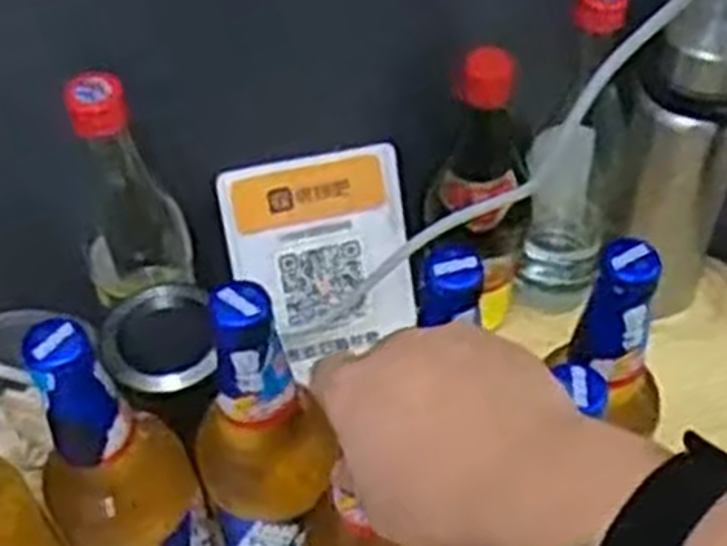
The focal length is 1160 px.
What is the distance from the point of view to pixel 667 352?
2.611ft

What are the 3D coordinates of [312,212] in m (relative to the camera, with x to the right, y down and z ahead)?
(-0.033, -0.039, 0.752)

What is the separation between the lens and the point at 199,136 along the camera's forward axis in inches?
28.62

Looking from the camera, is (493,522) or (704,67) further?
(704,67)

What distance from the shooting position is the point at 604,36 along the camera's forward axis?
26.59 inches

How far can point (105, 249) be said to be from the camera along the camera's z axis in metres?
0.73

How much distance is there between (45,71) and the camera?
2.284ft

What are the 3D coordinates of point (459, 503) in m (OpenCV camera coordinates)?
(0.030, 0.073, 0.367)

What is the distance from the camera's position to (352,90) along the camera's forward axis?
2.401 feet

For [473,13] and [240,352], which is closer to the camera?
[240,352]

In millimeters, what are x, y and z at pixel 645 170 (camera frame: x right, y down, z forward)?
(186, -68, 759)

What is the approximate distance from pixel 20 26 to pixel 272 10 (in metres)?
0.14

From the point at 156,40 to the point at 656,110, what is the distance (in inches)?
12.09

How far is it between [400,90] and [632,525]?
44.4 cm

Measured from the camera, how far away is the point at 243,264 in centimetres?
74.7

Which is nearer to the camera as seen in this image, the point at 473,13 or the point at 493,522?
the point at 493,522

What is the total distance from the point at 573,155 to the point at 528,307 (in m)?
0.12

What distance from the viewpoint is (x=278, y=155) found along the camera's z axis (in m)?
0.74

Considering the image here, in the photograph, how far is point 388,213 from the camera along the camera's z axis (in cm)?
76.2

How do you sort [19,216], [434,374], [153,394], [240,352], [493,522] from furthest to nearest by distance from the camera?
[19,216] > [153,394] > [240,352] > [434,374] > [493,522]

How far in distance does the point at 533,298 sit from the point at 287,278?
196mm

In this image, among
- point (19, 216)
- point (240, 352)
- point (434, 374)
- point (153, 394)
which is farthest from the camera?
point (19, 216)

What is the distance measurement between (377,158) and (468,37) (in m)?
0.10
